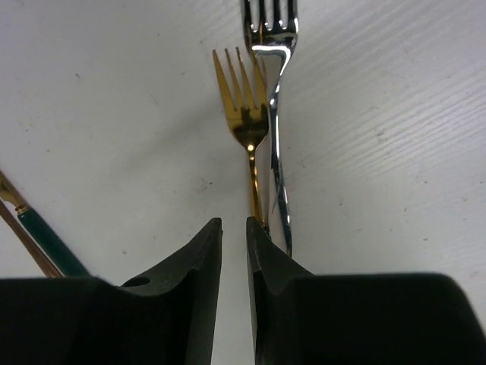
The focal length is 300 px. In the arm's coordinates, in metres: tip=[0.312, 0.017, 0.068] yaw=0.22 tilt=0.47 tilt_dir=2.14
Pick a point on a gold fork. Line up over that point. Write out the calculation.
Gold fork: at (247, 117)
Where the gripper would land: (248, 186)
Offset right in the image: about 0.001 m
Offset up in the image: about 0.044 m
Image right, in the arm's axes = (cos(yaw), sin(yaw)) = (cos(0.22), sin(0.22)) = (0.976, 0.218)
Image up, in the arm's axes = (-sin(yaw), cos(yaw)) = (-0.218, 0.976)
Move = offset right * image right + offset up * image up = 0.001 * (0.976, 0.218) + 0.044 * (-0.218, 0.976) = (-0.009, 0.043) m
Goal = tip + move = (0.312, 0.017) + (-0.009, 0.043) = (0.303, 0.060) m
Distance to move = sqrt((-0.009)^2 + 0.043^2) = 0.044 m
Lined up already (within 0.02 m)? 0.044 >= 0.02, so no
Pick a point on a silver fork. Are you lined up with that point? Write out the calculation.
Silver fork: at (266, 39)
Where the gripper would land: (248, 186)
Offset right in the image: about 0.011 m
Offset up in the image: about 0.083 m
Image right, in the arm's axes = (cos(yaw), sin(yaw)) = (cos(0.22), sin(0.22)) = (0.976, 0.218)
Image up, in the arm's axes = (-sin(yaw), cos(yaw)) = (-0.218, 0.976)
Move = offset right * image right + offset up * image up = 0.011 * (0.976, 0.218) + 0.083 * (-0.218, 0.976) = (-0.007, 0.083) m
Goal = tip + move = (0.312, 0.017) + (-0.007, 0.083) = (0.305, 0.100) m
Distance to move = sqrt((-0.007)^2 + 0.083^2) = 0.083 m
Lined up (within 0.02 m)? 0.083 >= 0.02, so no
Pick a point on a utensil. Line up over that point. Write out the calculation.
Utensil: at (68, 265)
Where the gripper would land: (248, 186)
Offset right in the image: about -0.148 m
Offset up in the image: about -0.079 m
Image right, in the arm's axes = (cos(yaw), sin(yaw)) = (cos(0.22), sin(0.22)) = (0.976, 0.218)
Image up, in the arm's axes = (-sin(yaw), cos(yaw)) = (-0.218, 0.976)
Move = offset right * image right + offset up * image up = -0.148 * (0.976, 0.218) + (-0.079) * (-0.218, 0.976) = (-0.127, -0.109) m
Goal = tip + move = (0.312, 0.017) + (-0.127, -0.109) = (0.185, -0.092) m
Distance to move = sqrt((-0.127)^2 + (-0.109)^2) = 0.167 m
Lined up already (within 0.02 m)? 0.167 >= 0.02, so no
